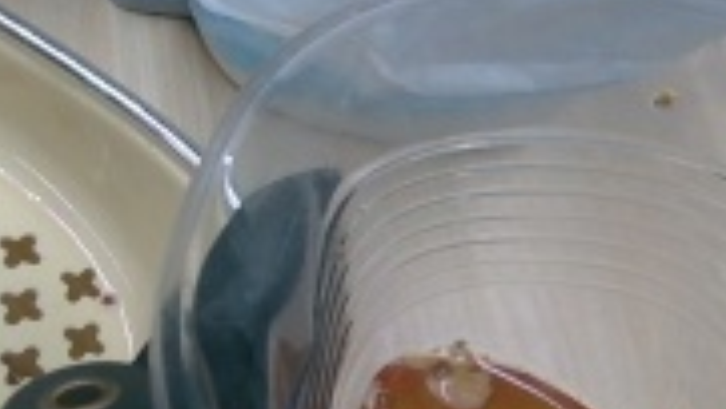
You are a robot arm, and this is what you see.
Which object has the greater depth, pixel column 198, row 2 or pixel column 50, row 166?
Options: pixel column 198, row 2 | pixel column 50, row 166
pixel column 198, row 2
Range to pixel column 74, row 198?
Options: 4 inches | 7 inches | 2 inches
7 inches
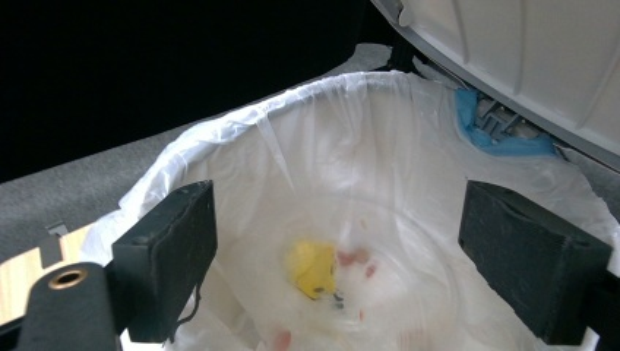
Which object has the greater depth, the yellow scrap located at column 312, row 266 or pixel column 304, row 217?
Options: the yellow scrap located at column 312, row 266 | pixel column 304, row 217
pixel column 304, row 217
Range to pixel column 326, row 263?
Options: 32 inches | 9 inches | 59 inches | 17 inches
9 inches
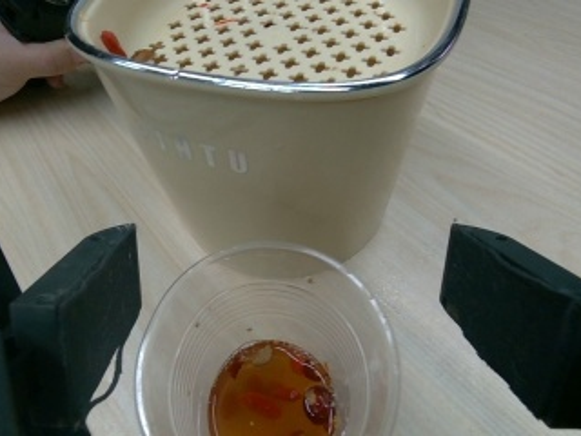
Which object has the greater depth, pixel column 215, row 224 or the cream container located at column 271, row 155?
Options: pixel column 215, row 224 | the cream container located at column 271, row 155
pixel column 215, row 224
Range to pixel column 349, row 133?
Options: 5 inches | 9 inches | 29 inches | 17 inches
5 inches
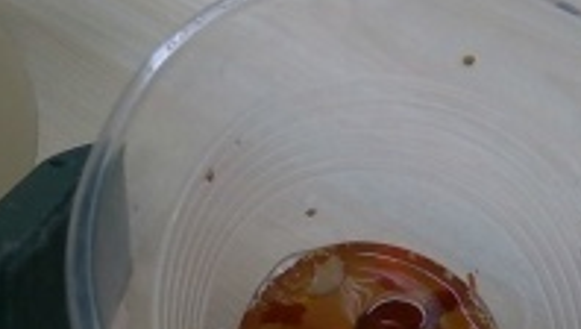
Which object has the greater depth, pixel column 438, row 312 or pixel column 13, row 157?
Options: pixel column 13, row 157 | pixel column 438, row 312
pixel column 13, row 157
Range to pixel column 291, row 321?
Options: 4 inches | 6 inches | 9 inches | 13 inches
4 inches
